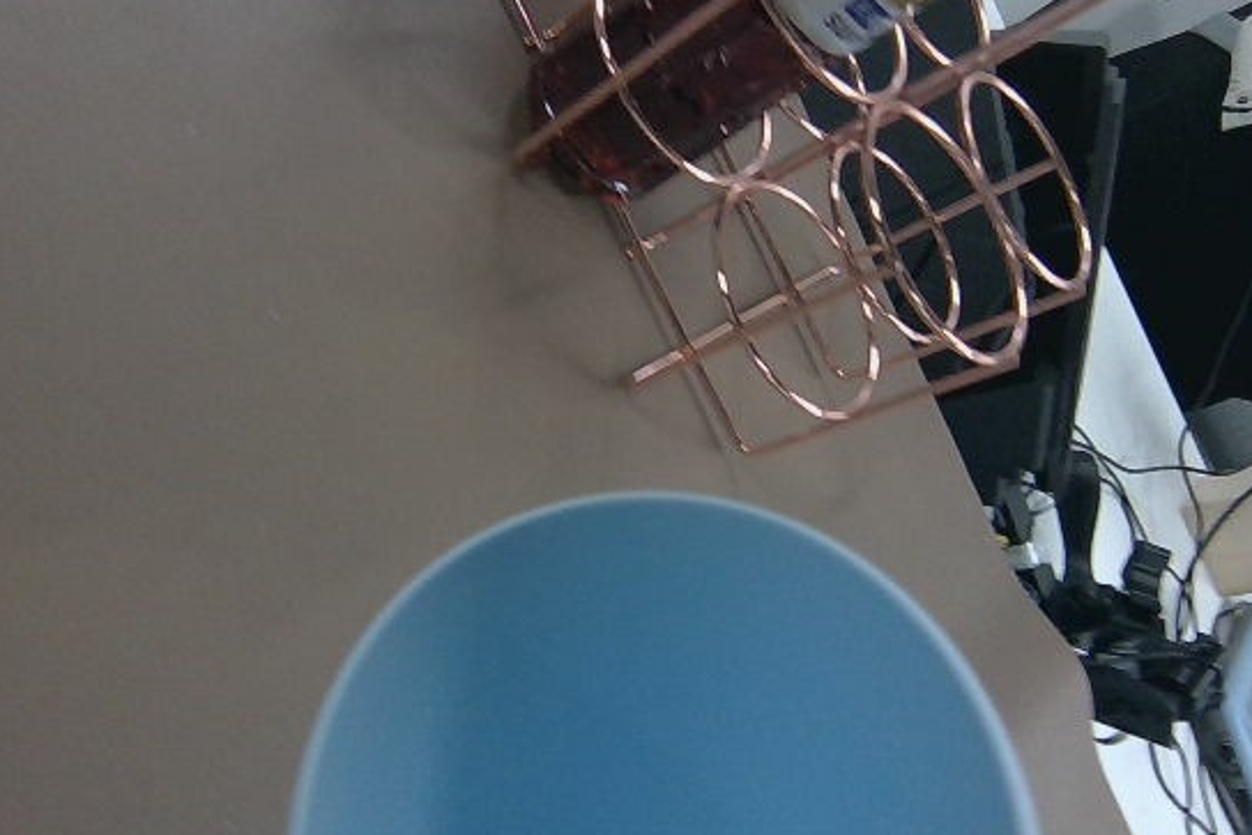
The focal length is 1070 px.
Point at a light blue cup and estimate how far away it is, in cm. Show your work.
Pixel: (647, 711)
Opposite edges: (323, 713), (993, 713)
Size in the image = 993 − 323 = 670 px
True size ≈ 10.2 cm
Depth = focal length × true size / size in the image = 1070 × 10.2 / 670 = 16.3 cm
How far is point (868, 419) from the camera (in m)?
0.498
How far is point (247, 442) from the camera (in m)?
0.278
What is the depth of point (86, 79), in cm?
27.4
